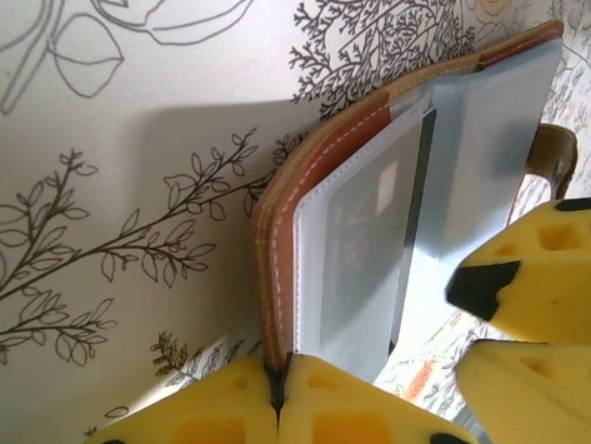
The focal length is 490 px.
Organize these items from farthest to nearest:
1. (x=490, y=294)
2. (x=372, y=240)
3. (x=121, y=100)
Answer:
(x=490, y=294) > (x=372, y=240) > (x=121, y=100)

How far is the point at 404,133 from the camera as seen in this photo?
0.113m

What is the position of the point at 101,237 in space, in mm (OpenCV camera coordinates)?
(-28, 2, 70)

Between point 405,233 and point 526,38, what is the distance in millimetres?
78

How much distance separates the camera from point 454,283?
136 mm

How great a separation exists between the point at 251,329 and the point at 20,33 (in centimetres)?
7.8

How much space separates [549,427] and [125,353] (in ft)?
0.278

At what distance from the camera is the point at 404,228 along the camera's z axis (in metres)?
0.133

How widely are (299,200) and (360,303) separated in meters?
0.050

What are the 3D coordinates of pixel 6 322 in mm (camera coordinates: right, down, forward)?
(-39, 13, 63)

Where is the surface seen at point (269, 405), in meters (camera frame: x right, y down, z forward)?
(-0.004, 0.027, 0.072)

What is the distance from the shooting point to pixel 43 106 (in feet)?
0.183

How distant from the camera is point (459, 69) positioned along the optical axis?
130 mm

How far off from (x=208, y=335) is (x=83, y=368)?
0.028 metres

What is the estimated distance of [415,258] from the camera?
0.492ft

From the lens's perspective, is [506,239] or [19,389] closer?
[19,389]

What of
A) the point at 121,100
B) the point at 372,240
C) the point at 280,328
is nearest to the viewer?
the point at 121,100

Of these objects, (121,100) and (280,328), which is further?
(280,328)

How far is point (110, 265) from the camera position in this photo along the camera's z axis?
2.87 inches

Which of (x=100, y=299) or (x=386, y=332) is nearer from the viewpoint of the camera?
(x=100, y=299)

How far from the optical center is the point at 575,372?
0.341 ft

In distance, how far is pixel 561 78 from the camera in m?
0.237

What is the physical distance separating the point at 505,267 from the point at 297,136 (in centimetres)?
7.0
